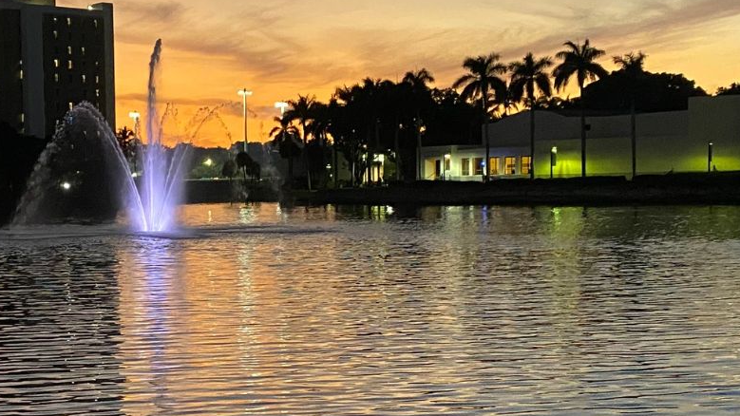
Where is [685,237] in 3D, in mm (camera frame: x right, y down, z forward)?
(12829, 1170, 56792)

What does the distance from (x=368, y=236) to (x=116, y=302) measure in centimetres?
3230

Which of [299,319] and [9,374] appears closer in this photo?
[9,374]

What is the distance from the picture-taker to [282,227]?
7101 cm

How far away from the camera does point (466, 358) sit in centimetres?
2061

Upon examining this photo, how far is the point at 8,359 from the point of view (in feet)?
67.1

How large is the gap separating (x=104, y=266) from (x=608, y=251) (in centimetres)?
1812

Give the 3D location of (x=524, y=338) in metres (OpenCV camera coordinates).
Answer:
(2.57, 2.20, 23.08)

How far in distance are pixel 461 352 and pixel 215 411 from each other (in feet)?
20.3

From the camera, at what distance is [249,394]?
1724 cm

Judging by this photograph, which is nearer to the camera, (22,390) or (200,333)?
(22,390)

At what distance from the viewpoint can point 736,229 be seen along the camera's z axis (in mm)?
63539

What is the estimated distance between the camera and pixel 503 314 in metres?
26.8

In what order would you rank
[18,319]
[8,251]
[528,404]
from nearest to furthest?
[528,404] < [18,319] < [8,251]

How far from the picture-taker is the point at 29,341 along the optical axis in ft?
74.2

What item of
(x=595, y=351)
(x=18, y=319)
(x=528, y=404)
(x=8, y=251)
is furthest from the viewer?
(x=8, y=251)

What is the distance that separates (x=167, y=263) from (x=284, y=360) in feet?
73.1

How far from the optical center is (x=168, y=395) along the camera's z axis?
1713cm

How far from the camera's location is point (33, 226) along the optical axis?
74.8 meters

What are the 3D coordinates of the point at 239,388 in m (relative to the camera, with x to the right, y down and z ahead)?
(-1.75, 2.41, 17.64)

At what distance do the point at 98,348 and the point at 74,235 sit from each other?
41549 mm

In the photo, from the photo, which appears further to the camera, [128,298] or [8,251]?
[8,251]

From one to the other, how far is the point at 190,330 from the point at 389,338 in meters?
3.77
